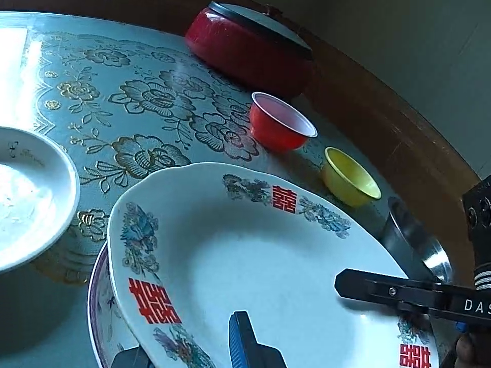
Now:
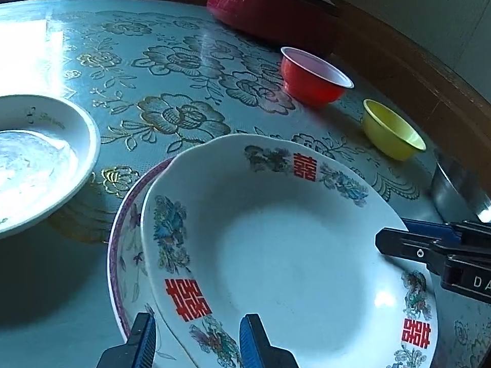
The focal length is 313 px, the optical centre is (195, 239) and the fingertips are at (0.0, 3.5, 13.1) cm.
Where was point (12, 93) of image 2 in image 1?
out of view
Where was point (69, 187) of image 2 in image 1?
[50, 233]
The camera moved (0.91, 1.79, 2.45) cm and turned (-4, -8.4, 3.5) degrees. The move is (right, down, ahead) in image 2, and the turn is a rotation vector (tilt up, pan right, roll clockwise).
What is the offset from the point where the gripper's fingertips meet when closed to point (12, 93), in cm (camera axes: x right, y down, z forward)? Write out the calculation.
In image 1: out of view, so can't triangulate
Depth by eye ≈ 20.8 cm
Right of the camera ≈ -15.3 cm
Down from the camera ≈ -12.2 cm
From the fingertips = (right, down, depth) − fingertips = (-15.3, -12.2, 20.8) − (0.0, 3.5, 13.1) = (-15.3, -15.7, 7.7) cm
Would closing now pinch that exact spot? no
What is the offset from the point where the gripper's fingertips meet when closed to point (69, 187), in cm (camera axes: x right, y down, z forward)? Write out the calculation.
In image 1: (50, 233)
Lens distortion: too large to triangulate
Depth by eye ≈ 16.3 cm
Right of the camera ≈ -7.1 cm
Down from the camera ≈ -2.9 cm
From the fingertips = (right, down, depth) − fingertips = (-7.1, -2.9, 16.3) − (0.0, 3.5, 13.1) = (-7.1, -6.4, 3.2) cm
Would closing now pinch that exact spot? no
